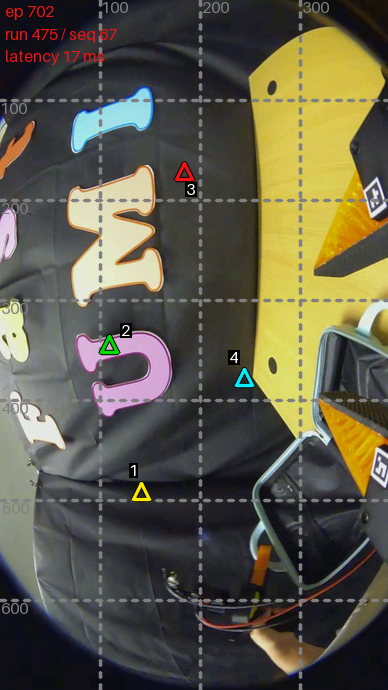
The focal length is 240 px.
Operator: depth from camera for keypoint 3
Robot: approximately 53.8 cm
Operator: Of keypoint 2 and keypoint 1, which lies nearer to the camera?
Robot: keypoint 2
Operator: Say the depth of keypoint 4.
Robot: approximately 85.5 cm
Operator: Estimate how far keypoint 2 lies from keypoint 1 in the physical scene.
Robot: approximately 63.3 cm
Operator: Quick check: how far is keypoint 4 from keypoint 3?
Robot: approximately 74.5 cm
